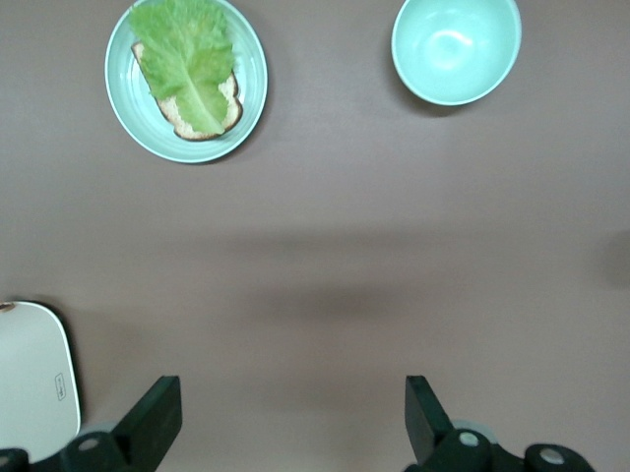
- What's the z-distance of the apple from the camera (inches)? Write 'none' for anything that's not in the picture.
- none
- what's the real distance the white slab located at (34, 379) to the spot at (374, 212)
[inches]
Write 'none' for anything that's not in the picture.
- Roughly 19.7 inches
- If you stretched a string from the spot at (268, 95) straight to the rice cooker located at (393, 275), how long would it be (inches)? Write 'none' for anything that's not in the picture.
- none
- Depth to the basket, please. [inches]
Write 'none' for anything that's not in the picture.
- none
